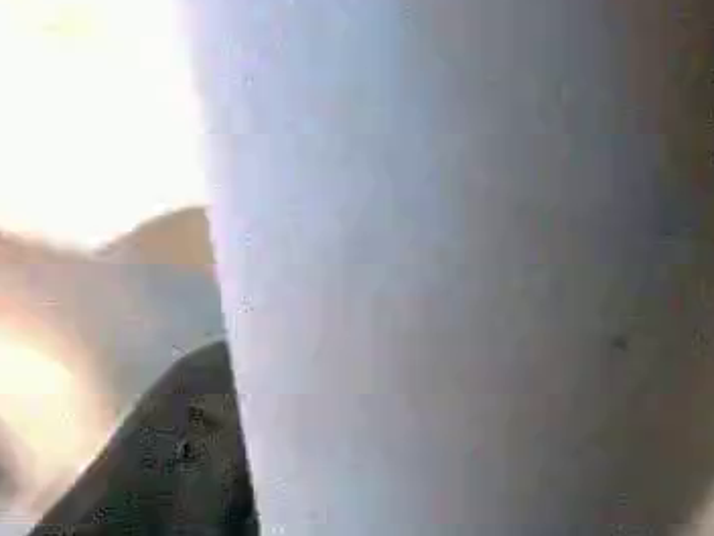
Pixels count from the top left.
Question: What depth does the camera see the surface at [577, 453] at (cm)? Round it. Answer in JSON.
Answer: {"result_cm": 5}

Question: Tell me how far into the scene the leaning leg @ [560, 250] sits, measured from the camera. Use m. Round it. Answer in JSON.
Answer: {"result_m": 0.04}

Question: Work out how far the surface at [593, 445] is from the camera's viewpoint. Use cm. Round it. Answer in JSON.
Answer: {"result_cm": 5}

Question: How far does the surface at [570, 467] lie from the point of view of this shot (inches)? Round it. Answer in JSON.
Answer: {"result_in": 2}

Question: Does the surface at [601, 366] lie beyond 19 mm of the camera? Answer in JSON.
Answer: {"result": true}

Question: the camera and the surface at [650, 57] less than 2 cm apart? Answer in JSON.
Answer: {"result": false}

